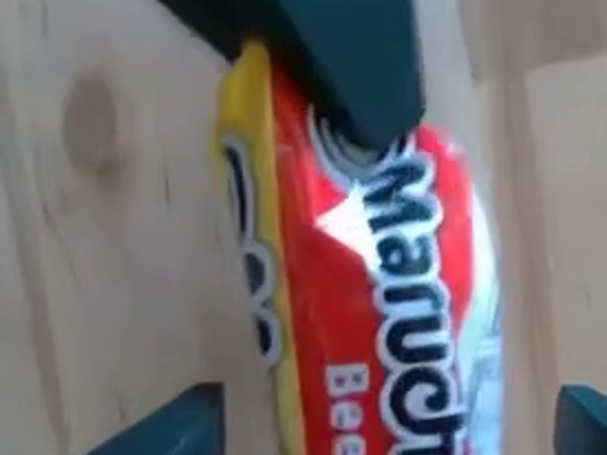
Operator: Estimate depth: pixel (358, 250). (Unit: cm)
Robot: 8.9 cm
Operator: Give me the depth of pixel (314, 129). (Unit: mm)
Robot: 93 mm
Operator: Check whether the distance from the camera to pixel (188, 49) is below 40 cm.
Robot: yes
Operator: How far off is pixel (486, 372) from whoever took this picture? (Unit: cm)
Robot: 9.3 cm
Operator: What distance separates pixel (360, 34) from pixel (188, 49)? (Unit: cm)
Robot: 13.0 cm
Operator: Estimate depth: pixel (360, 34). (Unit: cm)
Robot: 9.2 cm
